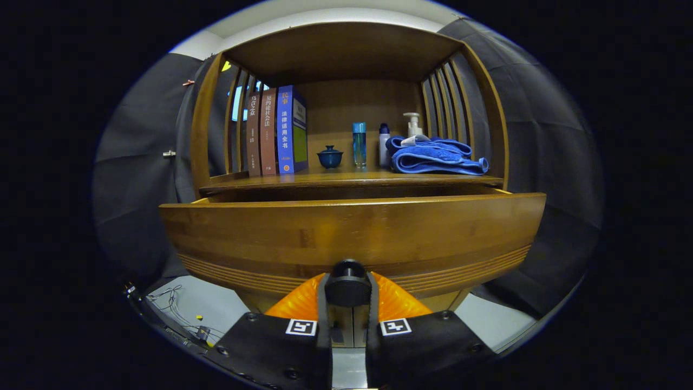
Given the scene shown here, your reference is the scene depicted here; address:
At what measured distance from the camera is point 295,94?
370mm

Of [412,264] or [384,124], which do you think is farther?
[384,124]

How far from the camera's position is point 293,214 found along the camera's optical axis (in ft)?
0.441

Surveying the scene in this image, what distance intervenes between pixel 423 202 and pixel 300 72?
555 millimetres

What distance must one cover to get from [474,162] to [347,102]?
1.428ft

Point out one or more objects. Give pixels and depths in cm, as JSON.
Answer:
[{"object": "drawer", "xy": [352, 233], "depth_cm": 13.7}, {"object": "desk", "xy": [346, 180], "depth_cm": 23.0}]

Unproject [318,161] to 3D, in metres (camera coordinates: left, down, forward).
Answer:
(0.103, -0.147, 0.543)

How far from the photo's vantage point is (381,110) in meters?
0.498

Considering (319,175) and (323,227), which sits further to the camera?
(319,175)

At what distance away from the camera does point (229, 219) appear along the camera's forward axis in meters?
0.138

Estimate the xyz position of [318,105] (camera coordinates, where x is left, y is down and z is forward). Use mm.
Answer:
(104, -359, 492)

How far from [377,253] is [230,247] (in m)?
0.145

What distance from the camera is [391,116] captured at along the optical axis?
1.654 feet

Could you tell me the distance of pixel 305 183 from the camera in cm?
22.8

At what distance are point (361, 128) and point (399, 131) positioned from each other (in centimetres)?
16.7

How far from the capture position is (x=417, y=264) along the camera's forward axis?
0.145 m

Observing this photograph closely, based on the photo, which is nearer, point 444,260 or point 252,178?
point 444,260

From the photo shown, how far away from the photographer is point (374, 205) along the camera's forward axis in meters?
0.131
